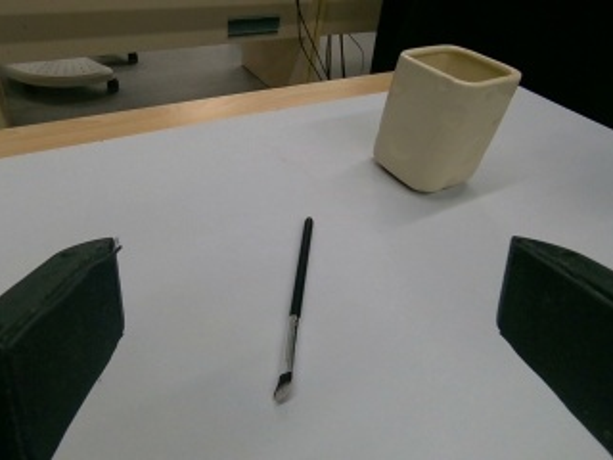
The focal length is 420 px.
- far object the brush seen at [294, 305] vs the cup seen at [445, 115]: cup
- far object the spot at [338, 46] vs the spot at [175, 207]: spot at [338, 46]
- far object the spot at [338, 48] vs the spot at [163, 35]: spot at [338, 48]
